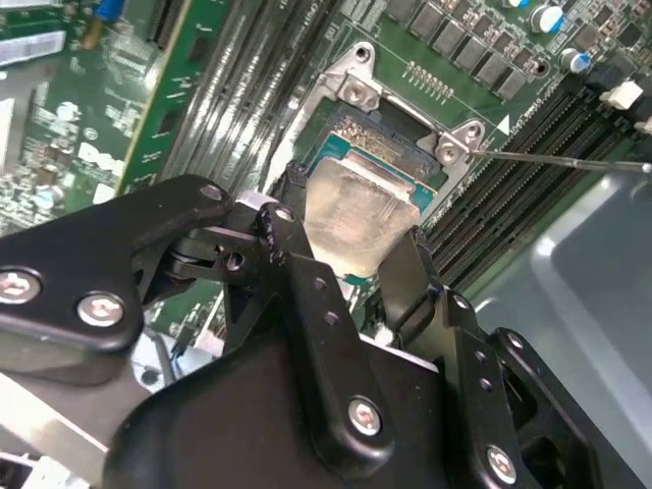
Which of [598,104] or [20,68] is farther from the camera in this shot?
[598,104]

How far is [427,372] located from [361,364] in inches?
1.00

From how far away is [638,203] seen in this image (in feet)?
0.536

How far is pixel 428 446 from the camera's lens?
0.071 metres

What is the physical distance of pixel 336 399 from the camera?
0.062 m

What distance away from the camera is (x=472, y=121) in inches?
6.49

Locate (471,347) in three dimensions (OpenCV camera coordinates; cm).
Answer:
(3.5, 2.5, 9.6)

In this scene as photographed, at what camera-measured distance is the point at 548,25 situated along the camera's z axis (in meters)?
0.138

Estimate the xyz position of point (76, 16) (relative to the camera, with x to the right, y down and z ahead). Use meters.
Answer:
(-0.079, -0.072, 0.128)

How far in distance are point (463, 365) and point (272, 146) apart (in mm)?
121

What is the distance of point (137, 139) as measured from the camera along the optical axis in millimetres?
139

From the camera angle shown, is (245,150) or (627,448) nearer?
(627,448)

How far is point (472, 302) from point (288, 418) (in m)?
0.174

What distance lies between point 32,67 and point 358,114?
0.368 ft

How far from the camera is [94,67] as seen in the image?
158mm

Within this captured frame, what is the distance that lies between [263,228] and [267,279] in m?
0.017

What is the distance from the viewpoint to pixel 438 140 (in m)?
0.167

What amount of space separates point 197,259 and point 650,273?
6.21 inches

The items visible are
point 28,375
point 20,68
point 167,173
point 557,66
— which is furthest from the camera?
point 167,173

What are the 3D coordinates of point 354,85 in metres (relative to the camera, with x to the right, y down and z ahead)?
(0.011, -0.060, 0.154)

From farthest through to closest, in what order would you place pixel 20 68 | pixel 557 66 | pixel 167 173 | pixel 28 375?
pixel 167 173
pixel 557 66
pixel 20 68
pixel 28 375

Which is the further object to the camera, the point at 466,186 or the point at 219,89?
the point at 466,186

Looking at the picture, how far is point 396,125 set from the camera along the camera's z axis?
167 millimetres
